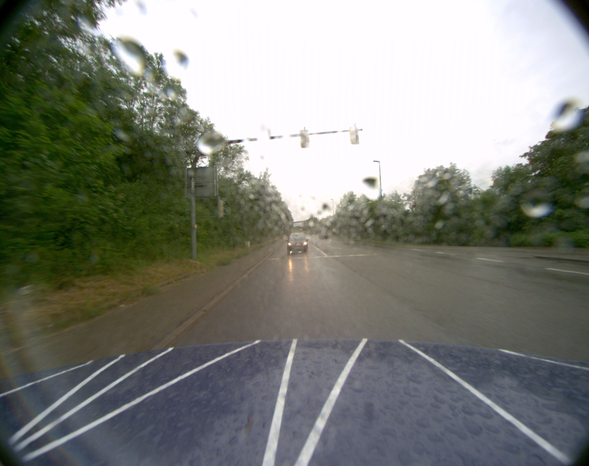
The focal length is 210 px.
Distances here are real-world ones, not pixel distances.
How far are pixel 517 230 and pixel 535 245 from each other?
7950 millimetres

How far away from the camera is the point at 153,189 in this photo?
1058 centimetres

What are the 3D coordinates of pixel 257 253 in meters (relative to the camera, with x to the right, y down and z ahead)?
(-3.11, 1.48, 16.84)

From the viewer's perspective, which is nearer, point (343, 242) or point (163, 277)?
point (163, 277)

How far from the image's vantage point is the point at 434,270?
8.31 metres

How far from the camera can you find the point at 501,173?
26.5m

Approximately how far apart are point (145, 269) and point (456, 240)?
30.3m

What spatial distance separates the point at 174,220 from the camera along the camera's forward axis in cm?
969

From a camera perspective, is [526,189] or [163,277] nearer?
[163,277]

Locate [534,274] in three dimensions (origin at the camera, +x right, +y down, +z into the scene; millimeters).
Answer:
(8385, 1362, 7265)

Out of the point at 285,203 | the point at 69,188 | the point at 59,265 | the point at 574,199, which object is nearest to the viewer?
the point at 59,265

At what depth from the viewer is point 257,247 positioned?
23.0 metres

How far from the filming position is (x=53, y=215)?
4305 millimetres

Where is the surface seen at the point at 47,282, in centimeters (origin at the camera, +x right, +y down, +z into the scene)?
(-511, 96, 426)

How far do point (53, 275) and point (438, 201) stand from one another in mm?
31038

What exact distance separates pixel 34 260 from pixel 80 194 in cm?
261

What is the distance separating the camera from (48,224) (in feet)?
14.7

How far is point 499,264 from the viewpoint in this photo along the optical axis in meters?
9.27

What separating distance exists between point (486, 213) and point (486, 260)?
22.7 meters

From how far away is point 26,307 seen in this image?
3.75 meters

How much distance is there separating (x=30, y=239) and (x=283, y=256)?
11.9 meters

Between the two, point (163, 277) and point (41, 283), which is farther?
point (163, 277)

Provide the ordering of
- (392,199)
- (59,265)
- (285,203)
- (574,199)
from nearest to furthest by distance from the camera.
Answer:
(59,265), (574,199), (392,199), (285,203)
